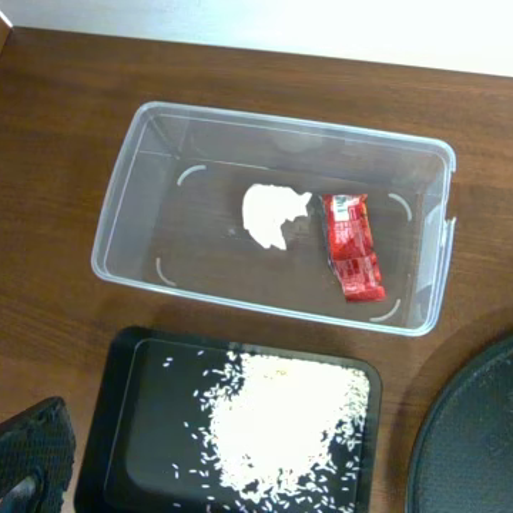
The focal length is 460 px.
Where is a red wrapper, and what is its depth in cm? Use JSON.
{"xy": [351, 251], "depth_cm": 49.9}
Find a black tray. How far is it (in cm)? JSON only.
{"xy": [146, 401], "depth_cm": 48.1}
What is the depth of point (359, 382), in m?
0.471
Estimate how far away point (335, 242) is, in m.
0.502
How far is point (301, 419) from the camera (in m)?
0.466
